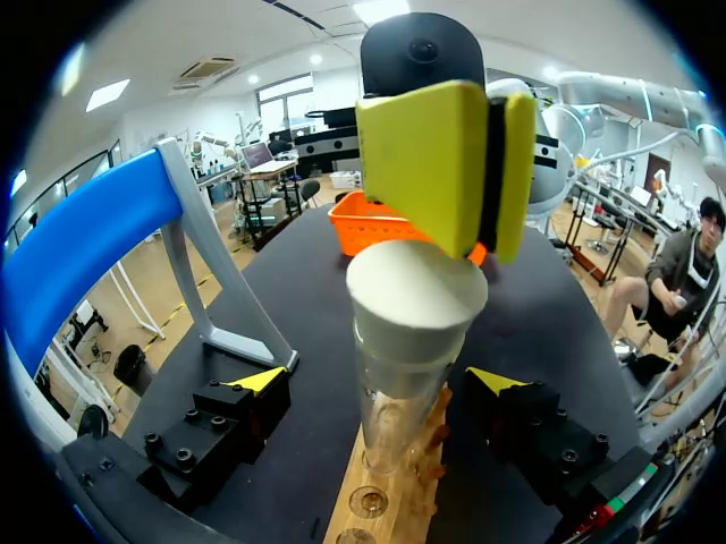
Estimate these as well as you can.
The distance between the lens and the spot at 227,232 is two hundred fifty-four centimetres.
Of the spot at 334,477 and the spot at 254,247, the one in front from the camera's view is the spot at 334,477.
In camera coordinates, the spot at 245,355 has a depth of twenty-seven centimetres.
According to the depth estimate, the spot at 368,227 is forty centimetres from the camera.
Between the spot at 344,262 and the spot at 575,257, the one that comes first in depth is the spot at 344,262.
